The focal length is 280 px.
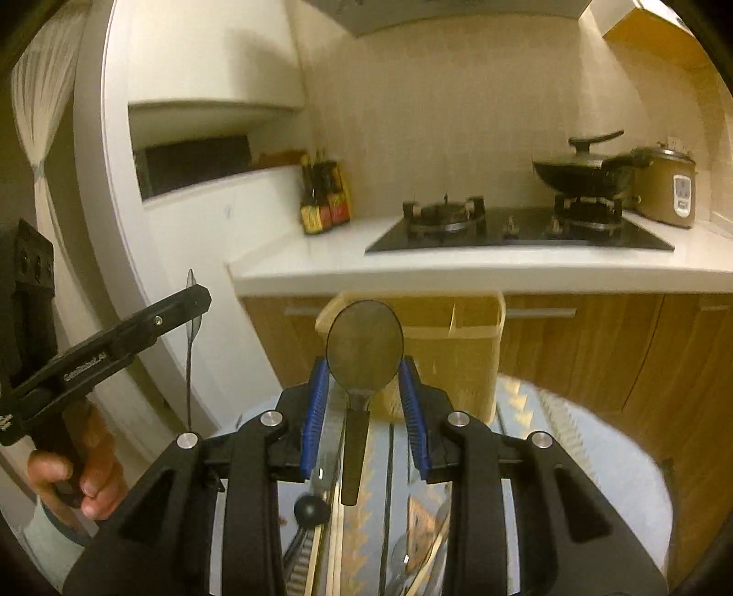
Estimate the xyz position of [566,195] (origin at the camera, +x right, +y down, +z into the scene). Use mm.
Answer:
(531, -276, 572)

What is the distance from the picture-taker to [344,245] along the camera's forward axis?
0.73m

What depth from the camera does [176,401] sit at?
68.5 centimetres

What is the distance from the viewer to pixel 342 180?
39.64 inches

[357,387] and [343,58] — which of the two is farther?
[343,58]

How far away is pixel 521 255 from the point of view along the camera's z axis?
0.44m

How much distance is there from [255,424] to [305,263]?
59.8 centimetres

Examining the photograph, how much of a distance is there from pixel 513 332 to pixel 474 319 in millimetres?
257

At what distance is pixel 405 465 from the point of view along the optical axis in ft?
0.90

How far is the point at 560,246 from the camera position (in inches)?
17.57

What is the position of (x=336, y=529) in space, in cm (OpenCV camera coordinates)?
(-2.9, 23.3, 21.4)

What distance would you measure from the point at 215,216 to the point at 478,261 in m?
0.62

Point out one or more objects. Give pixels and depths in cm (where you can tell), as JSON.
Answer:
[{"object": "patterned cloth", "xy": [596, 463]}, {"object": "dark spoon", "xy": [365, 346], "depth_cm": 12.2}]

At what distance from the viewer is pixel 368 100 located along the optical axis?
875mm

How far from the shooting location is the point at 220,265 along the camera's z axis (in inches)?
25.65

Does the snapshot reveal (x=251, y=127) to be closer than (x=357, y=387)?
No

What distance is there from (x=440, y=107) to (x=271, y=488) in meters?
1.08
